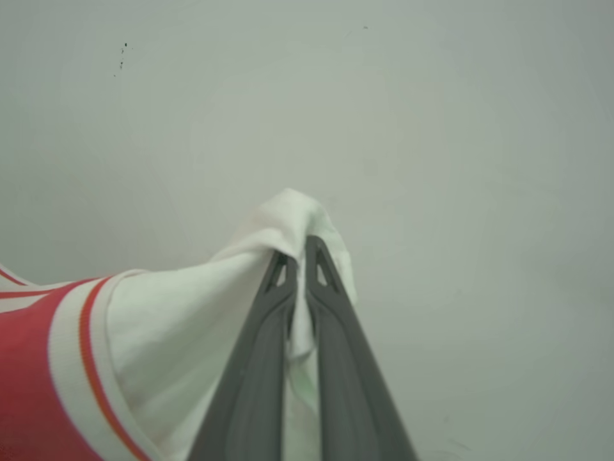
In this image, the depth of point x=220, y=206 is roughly 17.4 inches.
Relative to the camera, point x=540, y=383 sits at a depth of 17.4 inches.
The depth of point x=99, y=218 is 18.4 inches.
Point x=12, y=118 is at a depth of 17.7 inches.
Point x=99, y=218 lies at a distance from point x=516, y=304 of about 24.2 inches.
